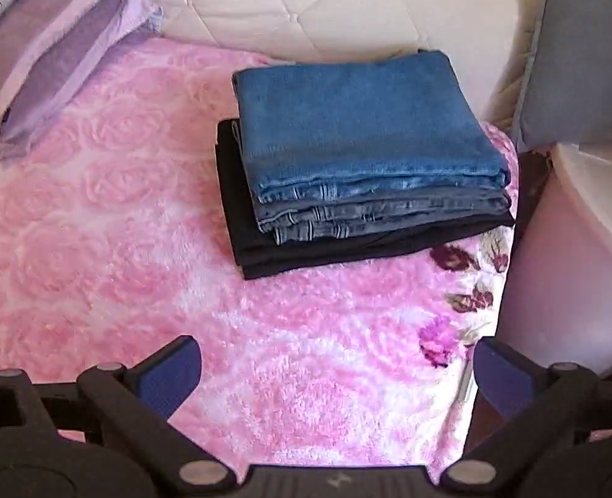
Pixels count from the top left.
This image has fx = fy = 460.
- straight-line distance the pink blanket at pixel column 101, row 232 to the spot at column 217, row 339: 23.3cm
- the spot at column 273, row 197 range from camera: 50.2cm
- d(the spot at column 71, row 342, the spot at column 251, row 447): 23.9cm
